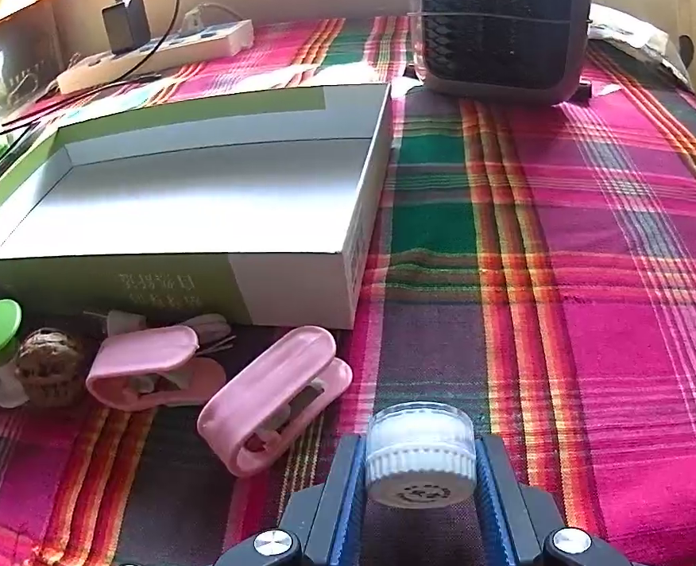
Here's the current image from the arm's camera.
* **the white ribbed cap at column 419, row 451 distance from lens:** 0.102m.
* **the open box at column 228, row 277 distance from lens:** 0.162m.
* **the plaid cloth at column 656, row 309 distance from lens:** 0.162m.
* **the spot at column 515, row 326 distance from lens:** 0.165m.
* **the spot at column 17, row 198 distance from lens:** 0.265m.
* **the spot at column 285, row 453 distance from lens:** 0.140m.
